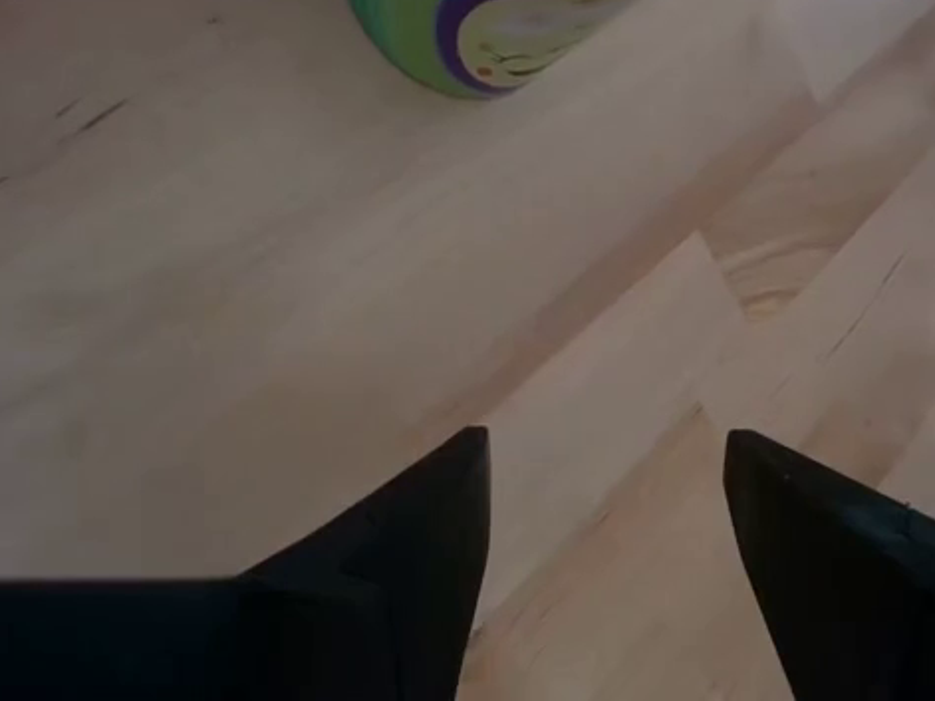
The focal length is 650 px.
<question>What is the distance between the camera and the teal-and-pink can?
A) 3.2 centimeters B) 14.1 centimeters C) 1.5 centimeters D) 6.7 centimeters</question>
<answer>B</answer>
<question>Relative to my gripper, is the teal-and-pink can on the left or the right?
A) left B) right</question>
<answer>A</answer>
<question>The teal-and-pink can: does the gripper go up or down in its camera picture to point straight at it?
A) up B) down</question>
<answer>A</answer>
